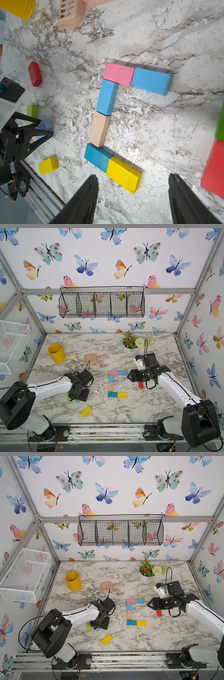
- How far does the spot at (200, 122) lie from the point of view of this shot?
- 15.4 cm
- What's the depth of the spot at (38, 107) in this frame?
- 40.4 cm
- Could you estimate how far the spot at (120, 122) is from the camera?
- 23.2 cm
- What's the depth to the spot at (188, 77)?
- 16.3 cm
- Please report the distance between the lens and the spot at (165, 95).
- 17.9 cm
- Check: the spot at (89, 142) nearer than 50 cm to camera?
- yes
